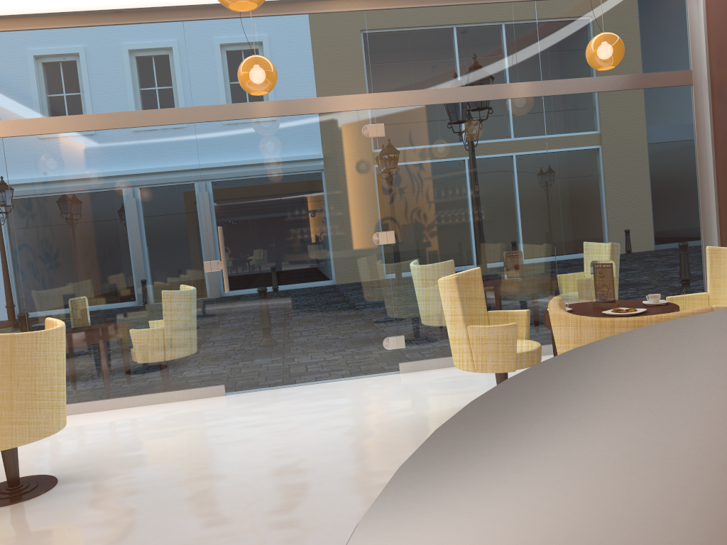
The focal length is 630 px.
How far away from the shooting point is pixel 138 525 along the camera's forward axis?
3.21m

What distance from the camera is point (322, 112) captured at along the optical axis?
5.78m

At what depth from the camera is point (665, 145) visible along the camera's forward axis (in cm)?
621

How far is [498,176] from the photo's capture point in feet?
19.7

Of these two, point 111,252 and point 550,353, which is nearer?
point 111,252

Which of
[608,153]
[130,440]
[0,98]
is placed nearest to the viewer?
[130,440]

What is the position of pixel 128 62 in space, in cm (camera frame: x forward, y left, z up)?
(556, 207, 186)

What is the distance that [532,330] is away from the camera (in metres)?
6.14

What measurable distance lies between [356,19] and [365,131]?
1.02 metres

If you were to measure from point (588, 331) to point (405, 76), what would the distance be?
13.6 ft

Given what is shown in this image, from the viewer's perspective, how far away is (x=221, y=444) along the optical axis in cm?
439

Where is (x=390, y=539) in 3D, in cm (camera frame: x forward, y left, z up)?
(55, -2, -23)

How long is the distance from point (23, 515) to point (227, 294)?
2.63 meters

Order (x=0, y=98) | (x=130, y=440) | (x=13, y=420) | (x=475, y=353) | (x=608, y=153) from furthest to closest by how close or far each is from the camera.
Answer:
(x=608, y=153) → (x=0, y=98) → (x=130, y=440) → (x=475, y=353) → (x=13, y=420)

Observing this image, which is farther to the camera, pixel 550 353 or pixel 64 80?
pixel 550 353

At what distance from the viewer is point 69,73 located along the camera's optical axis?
5.51 metres

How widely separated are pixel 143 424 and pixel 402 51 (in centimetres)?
400

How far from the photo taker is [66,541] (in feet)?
10.2

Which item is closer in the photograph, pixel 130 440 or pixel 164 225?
pixel 130 440

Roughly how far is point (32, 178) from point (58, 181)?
22 cm

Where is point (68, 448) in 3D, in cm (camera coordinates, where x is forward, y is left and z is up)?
(464, 217, -130)

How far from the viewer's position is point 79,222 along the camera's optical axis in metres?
5.58

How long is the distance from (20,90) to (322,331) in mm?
3382
